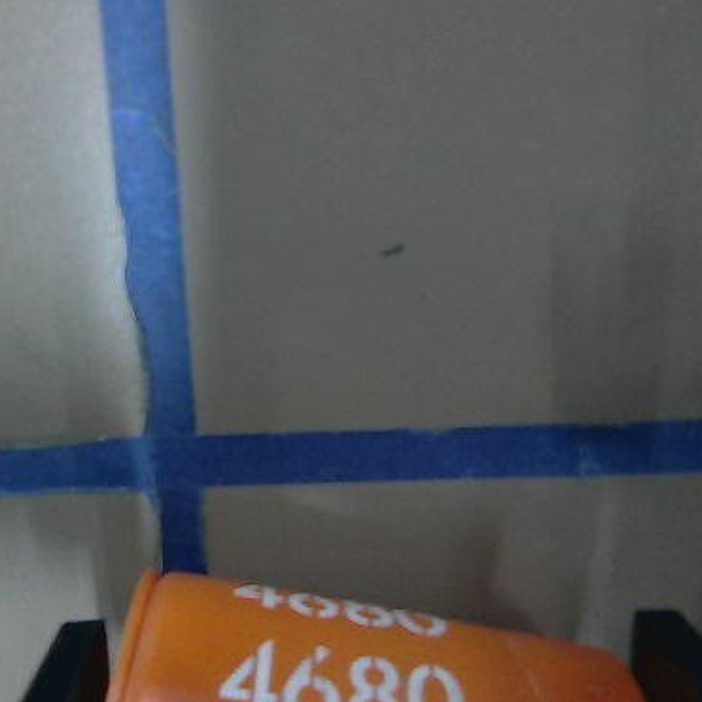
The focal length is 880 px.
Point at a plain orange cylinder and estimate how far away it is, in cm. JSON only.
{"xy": [241, 678], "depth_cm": 11.5}
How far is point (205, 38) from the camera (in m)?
0.132
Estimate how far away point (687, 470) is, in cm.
15.2
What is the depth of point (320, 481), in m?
0.153
